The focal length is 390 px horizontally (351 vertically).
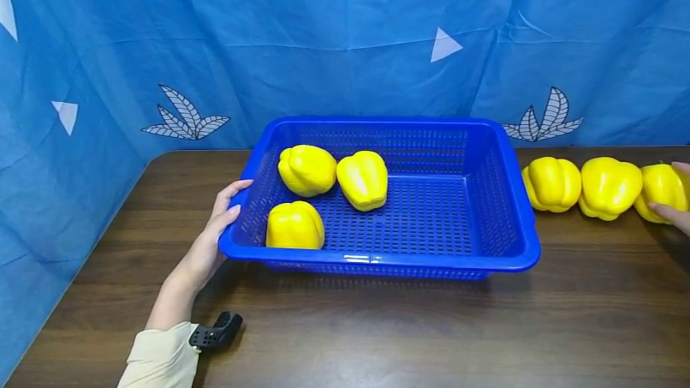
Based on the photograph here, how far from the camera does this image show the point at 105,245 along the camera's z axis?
588mm

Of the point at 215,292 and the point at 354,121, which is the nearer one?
the point at 215,292

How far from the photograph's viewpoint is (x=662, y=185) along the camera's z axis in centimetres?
50.4

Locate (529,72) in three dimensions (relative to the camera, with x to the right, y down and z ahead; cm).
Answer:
(25.8, -18.9, 53.1)

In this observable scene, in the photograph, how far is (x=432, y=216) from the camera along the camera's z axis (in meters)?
0.566

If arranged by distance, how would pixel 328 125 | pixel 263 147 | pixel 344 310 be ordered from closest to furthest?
1. pixel 344 310
2. pixel 263 147
3. pixel 328 125

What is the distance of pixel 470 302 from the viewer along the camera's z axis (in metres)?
0.483

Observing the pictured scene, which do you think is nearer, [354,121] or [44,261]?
[44,261]

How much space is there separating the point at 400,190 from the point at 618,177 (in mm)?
292

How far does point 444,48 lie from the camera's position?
52.7 cm

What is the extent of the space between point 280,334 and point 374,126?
1.220ft

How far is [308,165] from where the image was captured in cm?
54.5

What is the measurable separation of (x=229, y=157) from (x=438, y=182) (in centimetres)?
35.6

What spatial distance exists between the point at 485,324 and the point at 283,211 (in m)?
0.279

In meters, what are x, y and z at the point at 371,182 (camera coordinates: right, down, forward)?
(0.037, -0.019, 0.547)

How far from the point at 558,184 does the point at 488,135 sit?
117 mm

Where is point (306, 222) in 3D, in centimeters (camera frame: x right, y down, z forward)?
(-4.7, 3.8, 48.9)

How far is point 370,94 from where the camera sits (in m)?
0.572

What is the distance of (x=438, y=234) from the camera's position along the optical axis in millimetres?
545

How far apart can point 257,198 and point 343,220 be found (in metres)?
0.131

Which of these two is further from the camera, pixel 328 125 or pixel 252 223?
pixel 328 125

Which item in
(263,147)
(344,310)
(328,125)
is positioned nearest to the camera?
(344,310)

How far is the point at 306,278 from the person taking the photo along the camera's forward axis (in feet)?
1.714
